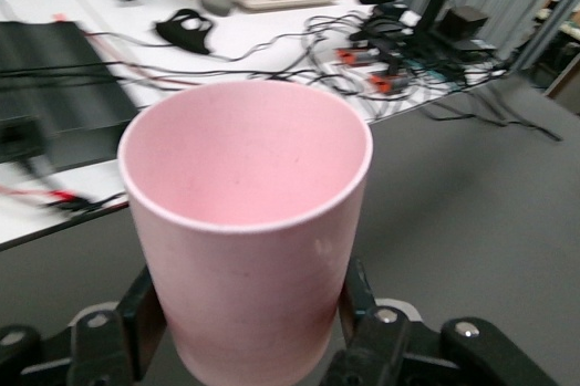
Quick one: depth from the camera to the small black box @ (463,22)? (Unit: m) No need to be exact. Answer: 1.28 metres from the camera.
